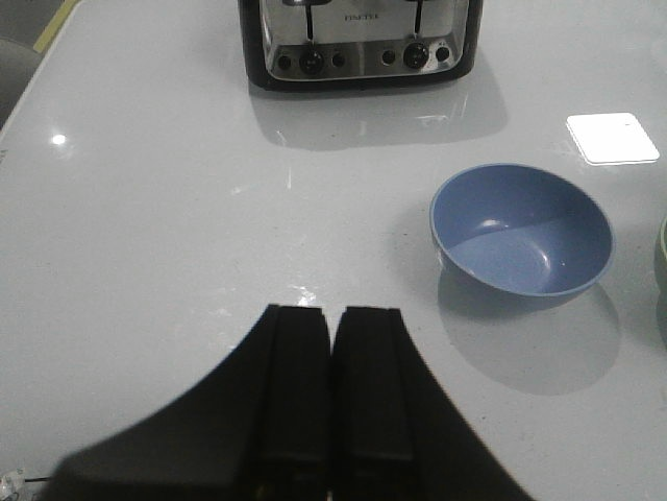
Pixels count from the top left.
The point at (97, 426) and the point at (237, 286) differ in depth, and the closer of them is the point at (97, 426).
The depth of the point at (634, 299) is 0.409 m.
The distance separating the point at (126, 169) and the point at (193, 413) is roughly 0.499 m.
